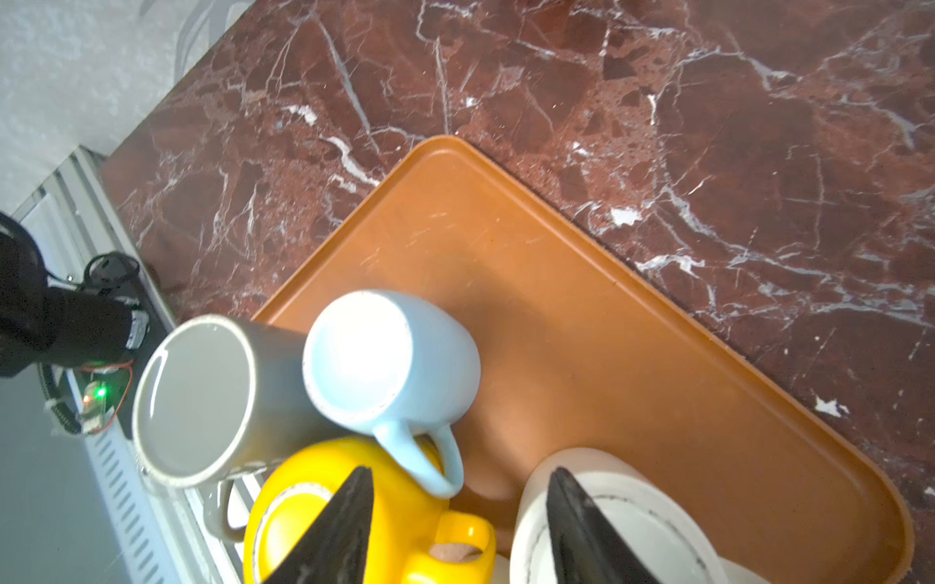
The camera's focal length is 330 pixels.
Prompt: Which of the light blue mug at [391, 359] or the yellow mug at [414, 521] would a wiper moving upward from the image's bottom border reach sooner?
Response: the yellow mug

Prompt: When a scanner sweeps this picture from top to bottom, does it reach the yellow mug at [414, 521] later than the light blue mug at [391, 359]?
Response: yes

